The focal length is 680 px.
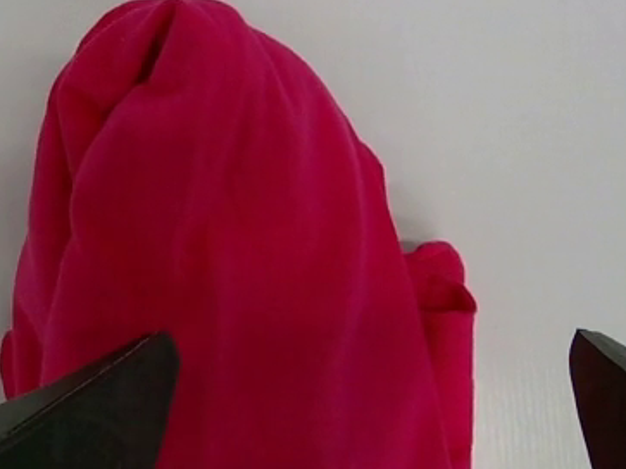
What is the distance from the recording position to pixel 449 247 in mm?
250

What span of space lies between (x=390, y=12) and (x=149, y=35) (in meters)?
0.156

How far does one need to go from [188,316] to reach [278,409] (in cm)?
3.4

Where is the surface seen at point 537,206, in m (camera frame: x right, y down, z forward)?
(0.098, -0.012, 0.289)

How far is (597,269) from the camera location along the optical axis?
0.290 metres

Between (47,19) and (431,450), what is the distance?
0.667 feet

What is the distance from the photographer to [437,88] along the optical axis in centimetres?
28.8

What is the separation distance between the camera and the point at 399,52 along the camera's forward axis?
0.287 m

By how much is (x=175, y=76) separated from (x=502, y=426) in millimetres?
192

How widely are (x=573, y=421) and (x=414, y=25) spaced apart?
183mm

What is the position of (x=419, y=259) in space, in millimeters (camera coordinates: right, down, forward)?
(39, 9, 241)

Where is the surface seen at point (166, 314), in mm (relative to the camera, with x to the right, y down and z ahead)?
(-33, 18, 157)

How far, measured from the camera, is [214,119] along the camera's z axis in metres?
0.156

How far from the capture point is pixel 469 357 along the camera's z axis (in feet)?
0.765

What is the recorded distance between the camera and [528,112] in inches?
11.66

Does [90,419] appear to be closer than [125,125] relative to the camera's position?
Yes

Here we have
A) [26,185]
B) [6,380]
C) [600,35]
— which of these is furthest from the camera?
[600,35]

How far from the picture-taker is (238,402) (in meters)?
0.166

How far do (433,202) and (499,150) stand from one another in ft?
0.132

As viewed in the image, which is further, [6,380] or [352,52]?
[352,52]

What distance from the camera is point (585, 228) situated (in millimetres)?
292

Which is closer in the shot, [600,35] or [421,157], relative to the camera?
[421,157]

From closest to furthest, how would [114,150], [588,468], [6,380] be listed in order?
[114,150] < [6,380] < [588,468]
